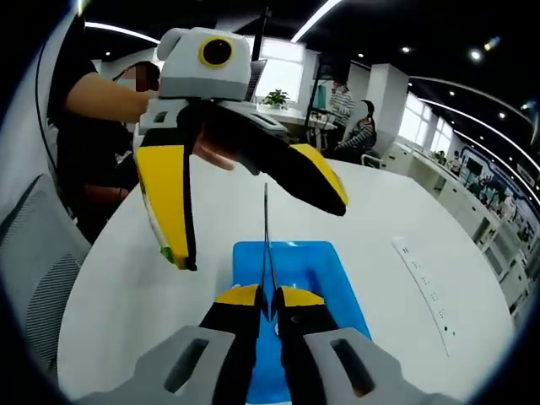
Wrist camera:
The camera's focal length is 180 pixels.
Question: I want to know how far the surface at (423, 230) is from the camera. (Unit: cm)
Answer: 36.7 centimeters

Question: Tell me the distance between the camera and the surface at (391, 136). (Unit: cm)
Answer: 171.4 centimeters

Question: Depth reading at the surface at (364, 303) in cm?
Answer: 19.7 centimeters

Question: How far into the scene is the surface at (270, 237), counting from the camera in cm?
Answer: 28.4 centimeters

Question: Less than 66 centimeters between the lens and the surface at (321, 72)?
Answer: no

